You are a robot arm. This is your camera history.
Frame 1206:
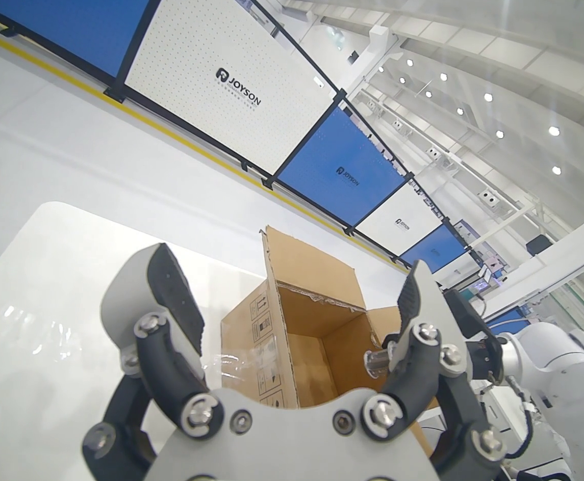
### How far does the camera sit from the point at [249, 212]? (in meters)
2.10 meters

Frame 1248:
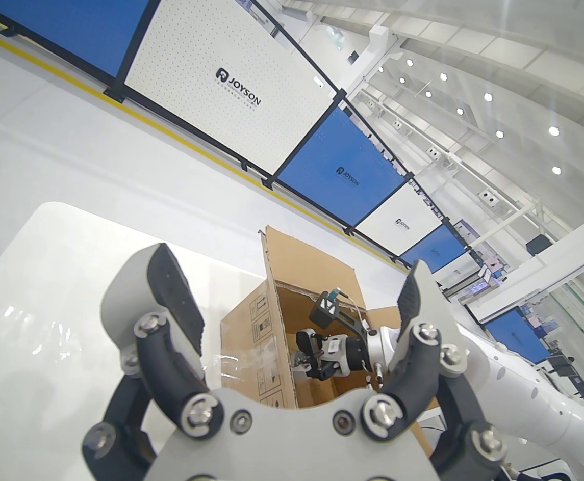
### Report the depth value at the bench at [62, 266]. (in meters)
0.36 meters

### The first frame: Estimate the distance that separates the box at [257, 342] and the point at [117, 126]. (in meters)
1.96 meters

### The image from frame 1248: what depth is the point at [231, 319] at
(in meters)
0.45 meters

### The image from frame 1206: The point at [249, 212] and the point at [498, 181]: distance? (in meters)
6.51 meters

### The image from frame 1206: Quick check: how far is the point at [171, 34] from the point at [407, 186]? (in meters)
2.93 meters

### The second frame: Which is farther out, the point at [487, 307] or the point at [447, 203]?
the point at [447, 203]

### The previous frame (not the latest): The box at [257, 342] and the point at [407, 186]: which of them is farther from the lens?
the point at [407, 186]

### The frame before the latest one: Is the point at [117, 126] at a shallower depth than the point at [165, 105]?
yes

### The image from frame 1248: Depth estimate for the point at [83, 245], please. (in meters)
0.40 meters

